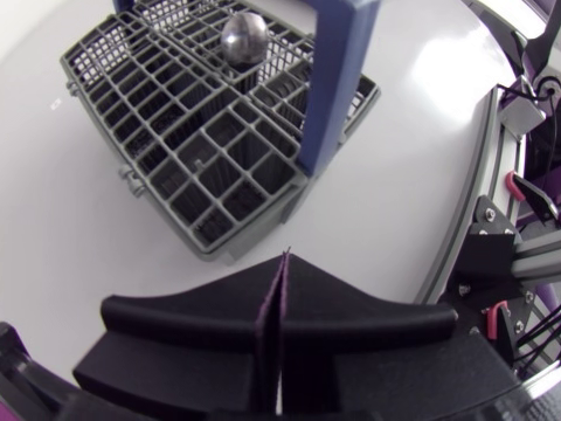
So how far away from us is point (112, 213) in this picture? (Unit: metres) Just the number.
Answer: 0.228
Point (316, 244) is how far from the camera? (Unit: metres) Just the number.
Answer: 0.242
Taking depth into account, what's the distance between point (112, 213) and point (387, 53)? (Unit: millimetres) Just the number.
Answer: 422
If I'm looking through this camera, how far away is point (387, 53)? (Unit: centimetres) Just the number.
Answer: 32.8
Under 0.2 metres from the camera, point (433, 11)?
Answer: no
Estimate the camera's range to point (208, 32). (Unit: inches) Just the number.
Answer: 5.9
